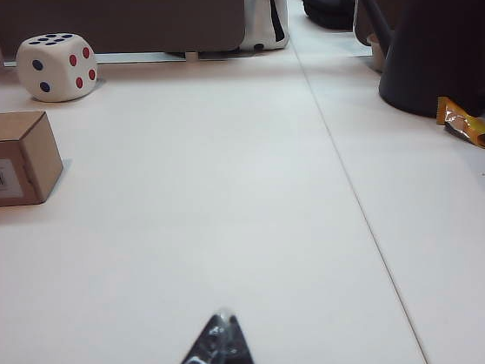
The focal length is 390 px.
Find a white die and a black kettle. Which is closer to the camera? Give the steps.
White die: at (56, 63), depth ≈ 54.8 cm
Black kettle: at (440, 50), depth ≈ 48.6 cm
Comparison: 48.6 < 54.8
Closer: black kettle
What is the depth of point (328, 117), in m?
0.53
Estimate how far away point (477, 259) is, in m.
0.30
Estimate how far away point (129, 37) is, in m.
0.71
